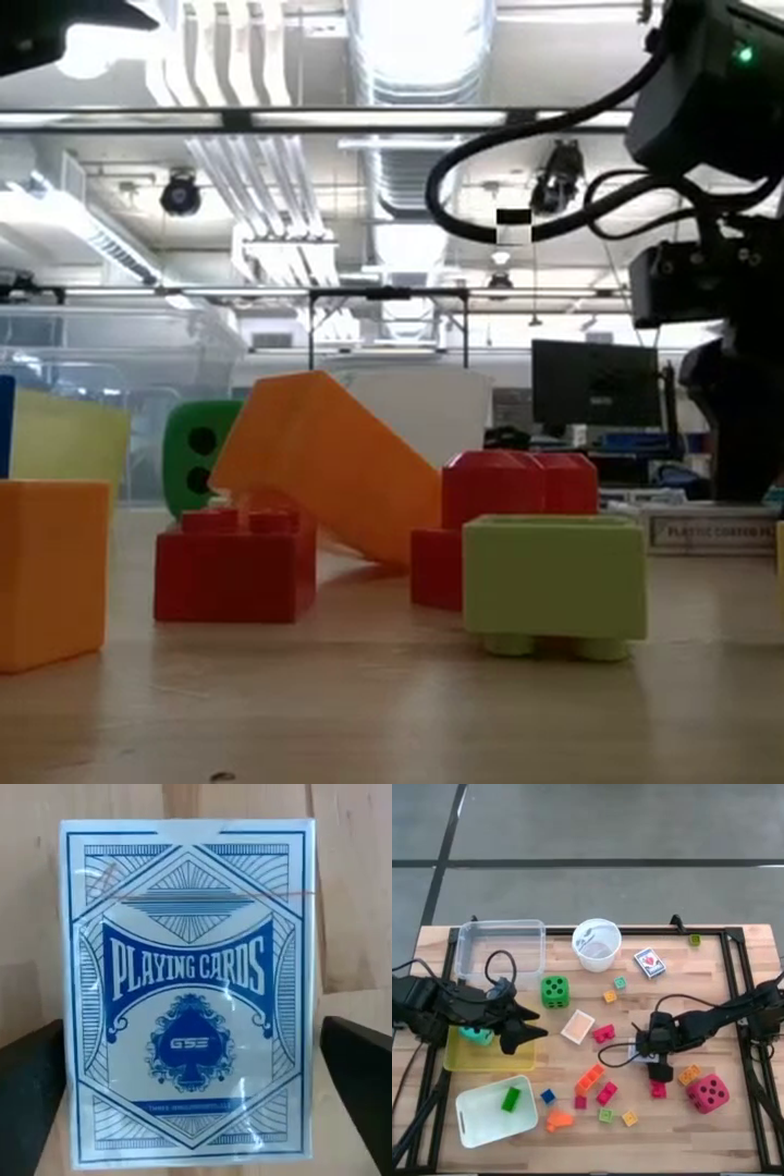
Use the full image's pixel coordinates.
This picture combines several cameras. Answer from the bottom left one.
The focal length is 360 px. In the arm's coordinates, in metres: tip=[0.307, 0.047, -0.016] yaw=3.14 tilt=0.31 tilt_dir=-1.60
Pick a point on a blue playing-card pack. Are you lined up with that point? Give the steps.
Blue playing-card pack: pixel (189, 991)
Where the gripper would land: (205, 1038)
Gap right in the picture ≈ -0.006 m
Gap up in the picture ≈ 0.016 m
Picture right, in the arm's axes = (cos(yaw), sin(yaw)) = (cos(3.14), sin(3.14)) = (-1.000, 0.002)
Picture up, in the arm's axes = (-sin(yaw), cos(yaw)) = (-0.002, -1.000)
Move = gap right * picture right + gap up * picture up = -0.006 * (-1.000, 0.002) + 0.016 * (-0.002, -1.000) = (0.006, -0.016) m
Goal = tip + move = (0.307, 0.047) + (0.006, -0.016) = (0.313, 0.031) m
Length of the move = sqrt(0.006^2 + (-0.016)^2) = 0.017 m
Lined up (within 0.02 m)? 0.017 < 0.02, so yes
